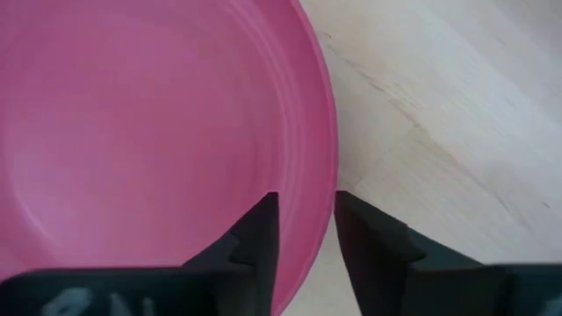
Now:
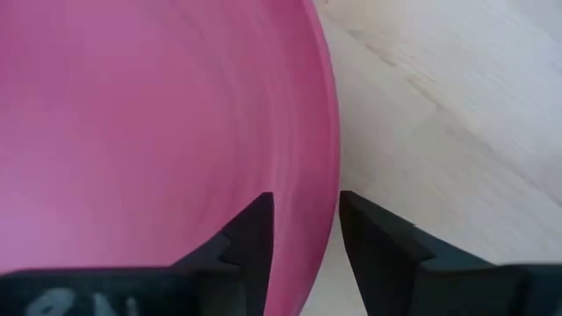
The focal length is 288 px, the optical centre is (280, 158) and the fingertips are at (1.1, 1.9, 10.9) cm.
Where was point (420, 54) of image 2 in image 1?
[402, 83]
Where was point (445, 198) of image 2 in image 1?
[418, 196]
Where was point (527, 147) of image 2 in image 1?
[478, 156]
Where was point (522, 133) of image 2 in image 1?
[476, 147]
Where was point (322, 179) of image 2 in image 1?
[323, 178]
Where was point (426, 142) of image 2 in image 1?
[404, 152]
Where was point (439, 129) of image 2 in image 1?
[415, 142]
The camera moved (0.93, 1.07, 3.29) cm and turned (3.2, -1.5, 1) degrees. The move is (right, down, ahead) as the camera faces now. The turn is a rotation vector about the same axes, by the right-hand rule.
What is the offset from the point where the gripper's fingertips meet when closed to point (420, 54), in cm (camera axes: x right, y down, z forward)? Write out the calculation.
In image 1: (402, 83)
Lens distortion: small
With the camera's turn undone = (402, 83) rotated by (-3.2, 1.5, -1) degrees = (408, 97)
Disparity in y = 97 - 54 = 43 px
Pixels from centre = 97 - 158 = -61 px
Depth = (focal length * move down - pixels from centre * move ahead) / disparity = (288 * 1.07 - (-61) * 3.29) / 43 = (308.16 - (-200.69)) / 43 = 508.85 / 43 = 11.8 cm
Right of the camera = (x - centre x) * depth / focal length = (420 - 280) * 11.8 / 288 = 5.7 cm
Down from the camera = (y - centre y) * depth / focal length = (54 - 158) * 11.8 / 288 = -4.3 cm
From the fingertips = (right, down, depth) - fingertips = (5.7, -4.3, 11.8) - (1.1, 1.9, 10.9) = (4.6, -6.2, 0.9) cm
Would closing now pinch that exact spot? no
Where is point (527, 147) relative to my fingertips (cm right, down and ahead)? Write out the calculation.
In image 1: (478, 156)
Lens distortion: small
With the camera's turn undone = (478, 156) rotated by (-3.2, 1.5, -1) degrees = (490, 169)
Disparity in x = 490 - 527 = -37 px
Pixels from centre = 490 - 280 = 210 px
Depth = (focal length * move right - pixels from centre * move ahead) / disparity = (288 * 0.93 - 210 * 3.29) / (-37) = (267.84 - 690.9) / (-37) = -423.06 / (-37) = 11.4 cm
Right of the camera = (x - centre x) * depth / focal length = (527 - 280) * 11.4 / 288 = 9.8 cm
Down from the camera = (y - centre y) * depth / focal length = (147 - 158) * 11.4 / 288 = -0.4 cm
From the fingertips = (right, down, depth) - fingertips = (9.8, -0.4, 11.4) - (1.1, 1.9, 10.9) = (8.7, -2.3, 0.5) cm
Would closing now pinch that exact spot? no
